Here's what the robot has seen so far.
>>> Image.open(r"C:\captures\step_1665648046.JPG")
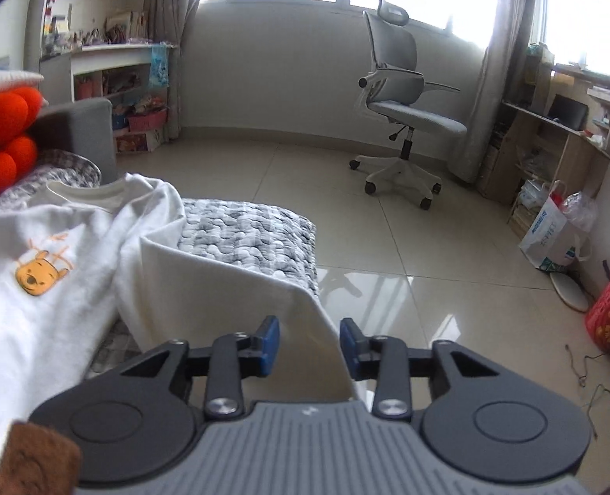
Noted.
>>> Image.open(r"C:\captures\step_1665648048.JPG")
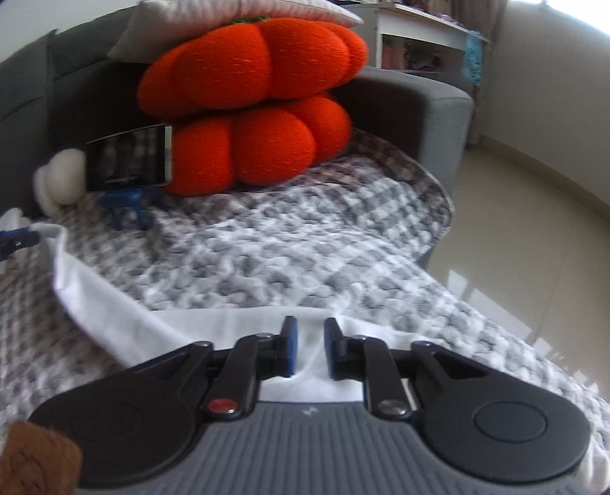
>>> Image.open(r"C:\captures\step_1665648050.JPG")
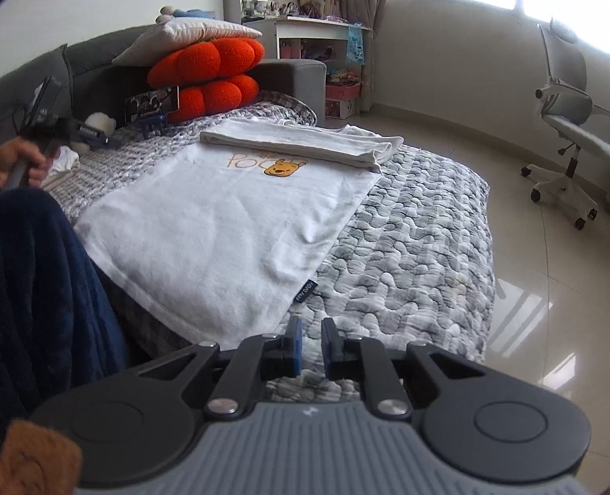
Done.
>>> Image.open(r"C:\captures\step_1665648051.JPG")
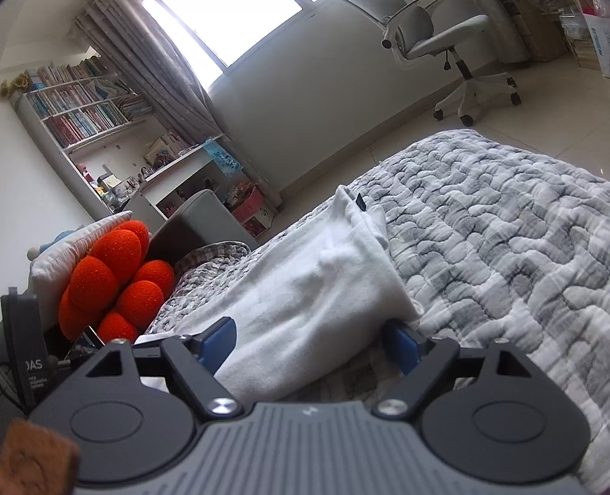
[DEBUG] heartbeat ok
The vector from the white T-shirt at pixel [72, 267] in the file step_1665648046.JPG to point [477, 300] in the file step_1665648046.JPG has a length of one thousand one hundred three millimetres.
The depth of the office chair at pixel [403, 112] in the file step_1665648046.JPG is one thousand two hundred thirty-two millimetres.
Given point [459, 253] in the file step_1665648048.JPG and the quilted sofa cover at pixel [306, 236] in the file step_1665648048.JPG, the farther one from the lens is point [459, 253] in the file step_1665648048.JPG.
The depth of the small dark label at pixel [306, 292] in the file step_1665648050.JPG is two hundred forty-one millimetres.
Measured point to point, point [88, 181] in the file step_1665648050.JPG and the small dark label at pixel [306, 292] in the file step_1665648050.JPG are five hundred seventy-six millimetres apart.
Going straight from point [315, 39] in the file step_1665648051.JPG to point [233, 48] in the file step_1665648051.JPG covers six hundred twenty-one millimetres.
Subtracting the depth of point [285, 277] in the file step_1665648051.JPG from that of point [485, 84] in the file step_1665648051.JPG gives eight hundred ninety-five millimetres.
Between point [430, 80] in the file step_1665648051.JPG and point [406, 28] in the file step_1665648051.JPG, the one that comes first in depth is point [406, 28] in the file step_1665648051.JPG.
